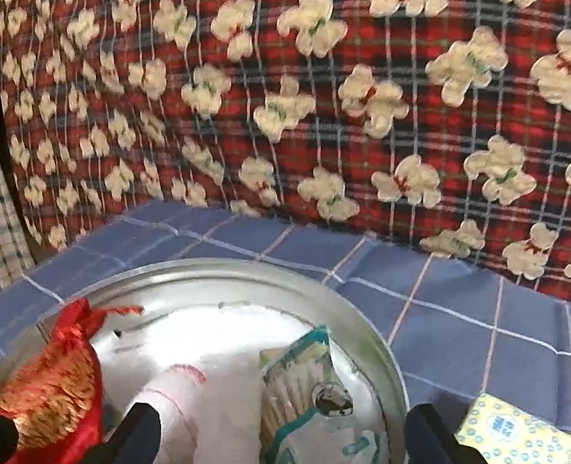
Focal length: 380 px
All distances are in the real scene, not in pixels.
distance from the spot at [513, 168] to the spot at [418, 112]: 4.3 in
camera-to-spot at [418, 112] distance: 13.5 in
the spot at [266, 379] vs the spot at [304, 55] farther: the spot at [304, 55]
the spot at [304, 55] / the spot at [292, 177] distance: 6.1 in
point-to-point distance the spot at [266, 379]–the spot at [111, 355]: 6.4 in
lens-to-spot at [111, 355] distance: 10.9 in
